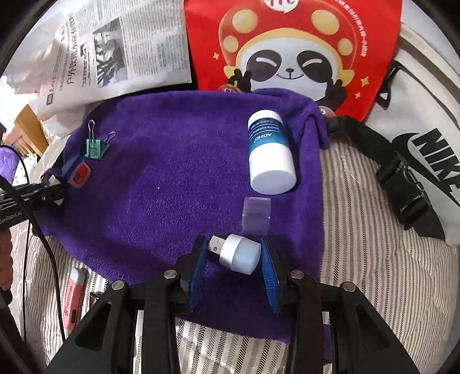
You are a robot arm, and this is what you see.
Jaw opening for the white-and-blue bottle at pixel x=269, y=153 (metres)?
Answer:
0.035 metres
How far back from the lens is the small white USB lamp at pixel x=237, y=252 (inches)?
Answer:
4.1 inches
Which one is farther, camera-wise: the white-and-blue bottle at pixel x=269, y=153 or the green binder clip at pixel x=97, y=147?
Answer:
the green binder clip
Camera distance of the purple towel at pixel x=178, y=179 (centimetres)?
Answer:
16.1 centimetres
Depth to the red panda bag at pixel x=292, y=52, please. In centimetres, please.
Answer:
12.9 centimetres
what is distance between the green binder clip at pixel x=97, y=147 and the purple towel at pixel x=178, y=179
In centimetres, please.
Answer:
13.9 centimetres
